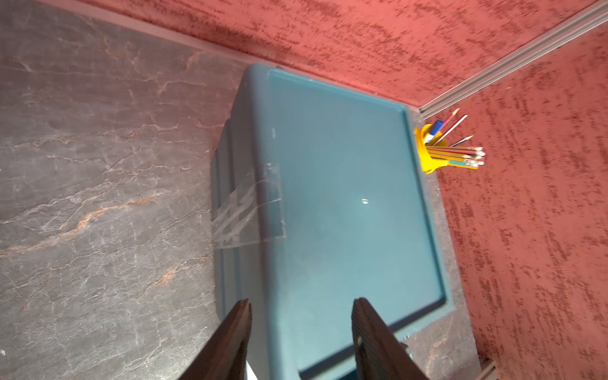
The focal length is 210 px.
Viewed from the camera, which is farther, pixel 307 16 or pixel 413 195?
pixel 307 16

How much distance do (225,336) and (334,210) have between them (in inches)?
4.35

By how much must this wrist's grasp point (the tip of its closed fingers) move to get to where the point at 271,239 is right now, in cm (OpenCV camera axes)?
(-1.8, -2.1, 3.6)

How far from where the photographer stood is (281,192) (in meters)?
0.14

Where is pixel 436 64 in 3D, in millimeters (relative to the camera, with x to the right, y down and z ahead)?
(350, -300, 553)

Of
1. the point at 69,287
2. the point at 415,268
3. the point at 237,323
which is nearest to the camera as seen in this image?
the point at 237,323

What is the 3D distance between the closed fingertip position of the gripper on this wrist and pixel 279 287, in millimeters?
35

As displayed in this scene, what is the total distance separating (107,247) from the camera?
0.860 ft

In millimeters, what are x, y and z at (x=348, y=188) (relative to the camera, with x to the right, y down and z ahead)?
(39, 0, 176)

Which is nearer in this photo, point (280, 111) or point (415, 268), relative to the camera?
point (280, 111)

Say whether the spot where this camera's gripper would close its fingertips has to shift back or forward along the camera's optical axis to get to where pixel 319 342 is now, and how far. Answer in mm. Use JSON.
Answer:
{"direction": "forward", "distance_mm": 40}

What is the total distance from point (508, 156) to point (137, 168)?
0.83 meters

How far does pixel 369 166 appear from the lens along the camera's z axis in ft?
0.64

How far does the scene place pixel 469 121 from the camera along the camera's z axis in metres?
0.65

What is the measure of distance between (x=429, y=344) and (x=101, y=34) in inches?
32.48

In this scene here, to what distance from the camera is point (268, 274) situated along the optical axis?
12.8 centimetres

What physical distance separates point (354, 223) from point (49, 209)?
1.119ft

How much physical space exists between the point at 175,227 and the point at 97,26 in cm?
29.6

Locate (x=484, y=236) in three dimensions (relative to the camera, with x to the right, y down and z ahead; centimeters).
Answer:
(53.2, 13.1, 61.9)

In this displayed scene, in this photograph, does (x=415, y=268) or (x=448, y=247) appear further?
(x=448, y=247)

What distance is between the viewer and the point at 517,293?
0.56 m

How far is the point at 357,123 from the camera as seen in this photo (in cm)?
20.0

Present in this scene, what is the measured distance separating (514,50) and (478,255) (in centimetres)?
52.2

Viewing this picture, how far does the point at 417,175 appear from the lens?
0.23 metres

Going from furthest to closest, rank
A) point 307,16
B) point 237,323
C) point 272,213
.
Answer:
point 307,16
point 272,213
point 237,323

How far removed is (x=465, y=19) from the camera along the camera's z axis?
0.43m

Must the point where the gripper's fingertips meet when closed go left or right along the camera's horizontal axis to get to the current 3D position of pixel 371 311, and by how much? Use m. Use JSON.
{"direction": "right", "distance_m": 0.027}
